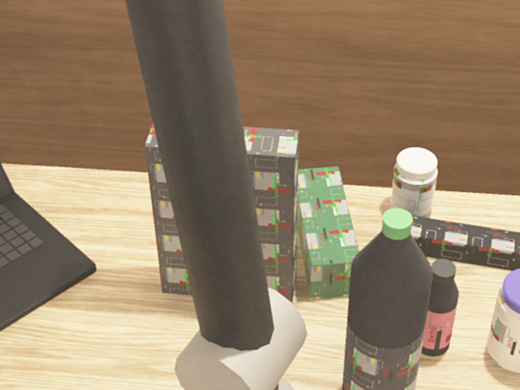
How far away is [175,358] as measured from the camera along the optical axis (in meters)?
1.255

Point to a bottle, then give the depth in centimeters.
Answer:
(387,309), 102.3 centimeters

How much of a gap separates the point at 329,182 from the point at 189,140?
0.577 metres

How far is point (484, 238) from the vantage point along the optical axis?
1355 mm

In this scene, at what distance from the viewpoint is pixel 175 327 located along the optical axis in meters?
1.293

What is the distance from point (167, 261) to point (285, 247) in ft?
0.535

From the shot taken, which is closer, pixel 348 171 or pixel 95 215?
pixel 95 215

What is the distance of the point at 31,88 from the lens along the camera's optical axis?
1.821 m

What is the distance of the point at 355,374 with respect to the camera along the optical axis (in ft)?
3.684

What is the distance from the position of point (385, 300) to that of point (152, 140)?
34.9cm

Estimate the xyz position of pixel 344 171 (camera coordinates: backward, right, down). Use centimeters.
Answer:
(-187.5, 16.3, -4.5)

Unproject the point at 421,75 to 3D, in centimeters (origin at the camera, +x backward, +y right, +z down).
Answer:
(-170.6, 28.2, -21.0)

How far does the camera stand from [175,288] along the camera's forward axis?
132.7cm

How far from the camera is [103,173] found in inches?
60.03

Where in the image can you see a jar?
[414, 182]

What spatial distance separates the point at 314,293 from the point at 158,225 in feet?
0.767

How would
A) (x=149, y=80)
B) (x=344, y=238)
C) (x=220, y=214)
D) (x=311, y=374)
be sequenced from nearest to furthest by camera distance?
1. (x=149, y=80)
2. (x=220, y=214)
3. (x=311, y=374)
4. (x=344, y=238)

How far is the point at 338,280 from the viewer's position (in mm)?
1305

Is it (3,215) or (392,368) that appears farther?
(3,215)
